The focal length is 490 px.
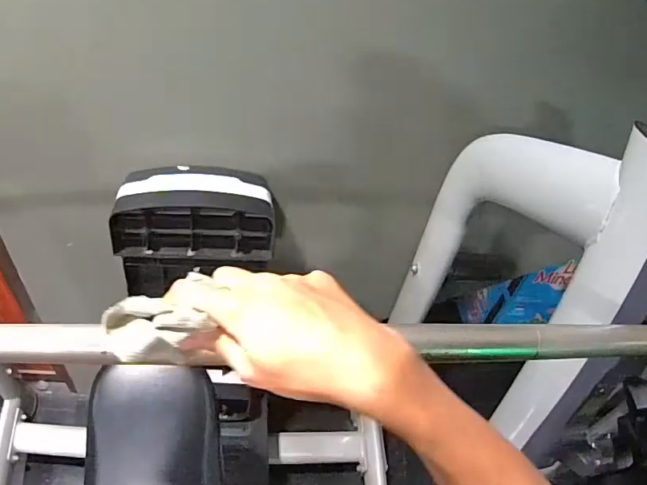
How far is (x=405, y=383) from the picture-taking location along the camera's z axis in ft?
0.896

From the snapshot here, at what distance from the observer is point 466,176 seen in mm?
851

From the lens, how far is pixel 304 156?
36.82 inches

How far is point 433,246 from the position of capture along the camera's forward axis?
97.8 centimetres

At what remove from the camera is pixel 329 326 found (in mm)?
278

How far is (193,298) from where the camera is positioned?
0.298m

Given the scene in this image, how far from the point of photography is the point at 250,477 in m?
1.107

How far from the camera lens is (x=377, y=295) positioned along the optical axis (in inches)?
46.81

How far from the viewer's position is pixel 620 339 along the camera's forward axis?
1.481 ft
